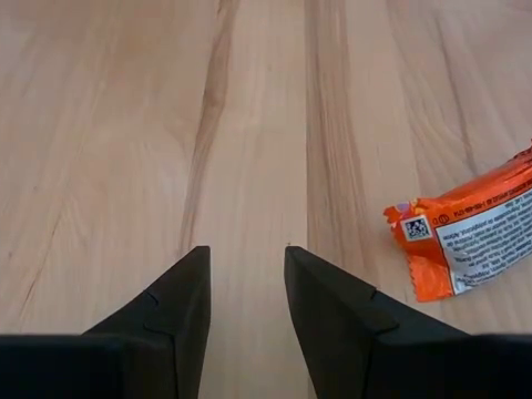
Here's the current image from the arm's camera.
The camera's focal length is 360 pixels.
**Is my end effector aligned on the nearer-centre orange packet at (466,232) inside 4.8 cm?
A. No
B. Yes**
A. No

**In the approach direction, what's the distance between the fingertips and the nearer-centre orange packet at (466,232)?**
0.7 in

